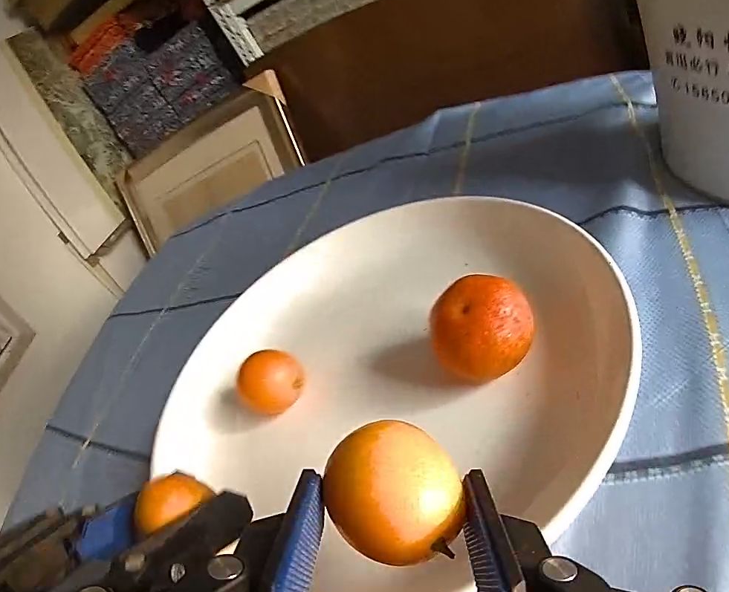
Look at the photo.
Prompt: Is the spot at 420,4 nearer to the point the photo was taken from than the spot at 183,218?
Response: Yes

Prompt: Can you tell how far the spot at 574,507 is from the camera? Use a full sentence.
Response: The distance from the camera to the spot at 574,507 is 11.5 cm.

Prompt: Where along the depth axis is the spot at 128,73, counting from the camera? Use a full sentence.
Response: In this image, the depth of the spot at 128,73 is roughly 121.4 cm.

Prompt: Would you say the spot at 470,43 sits under 200 cm away from the camera?
Response: Yes

Prompt: The spot at 630,330: more than 20 cm from the lens or not?
Response: No

Prompt: the depth at the spot at 126,373? Use a full sentence.
Response: The spot at 126,373 lies at roughly 40.9 cm from the camera.

